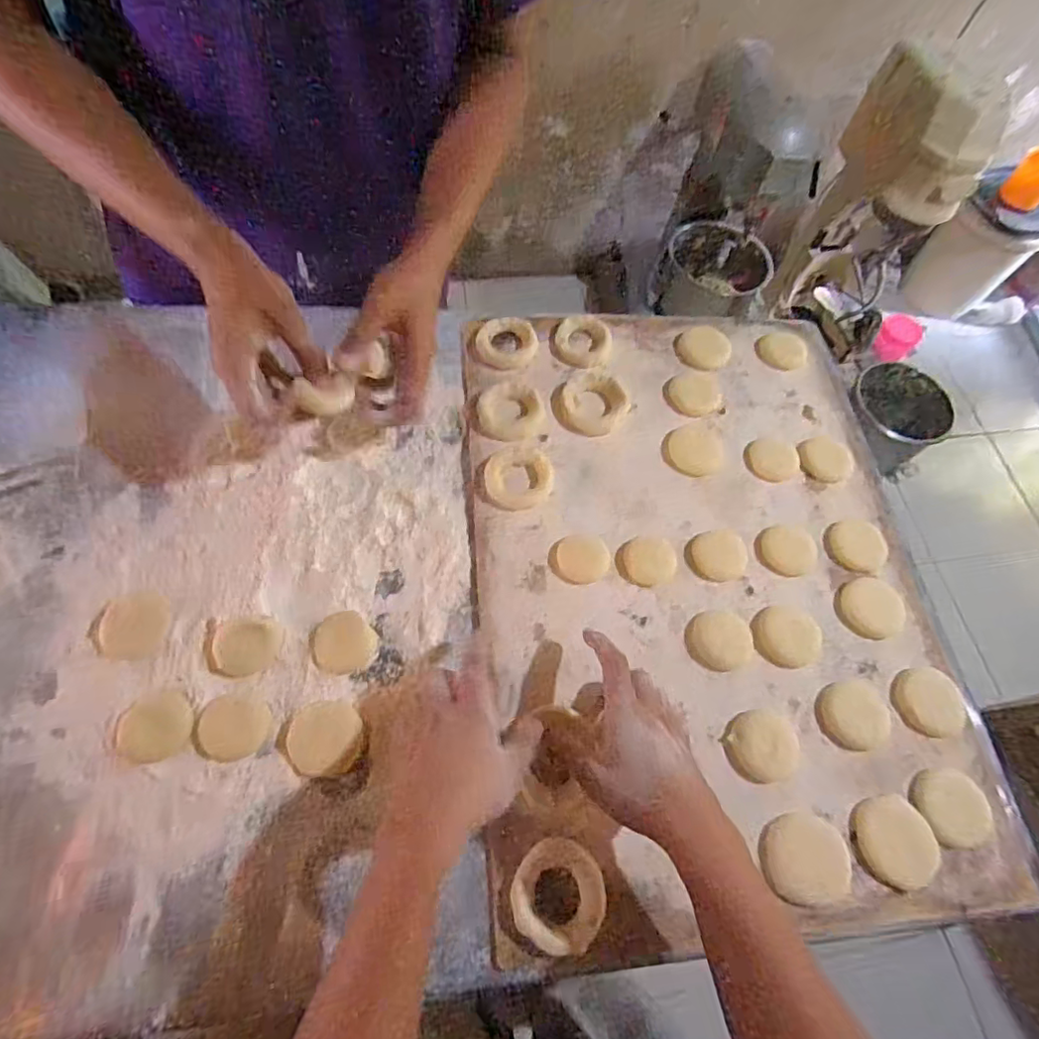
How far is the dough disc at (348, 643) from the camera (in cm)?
50.0
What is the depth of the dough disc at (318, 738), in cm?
46.6
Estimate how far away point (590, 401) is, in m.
0.61
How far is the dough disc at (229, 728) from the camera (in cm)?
45.9
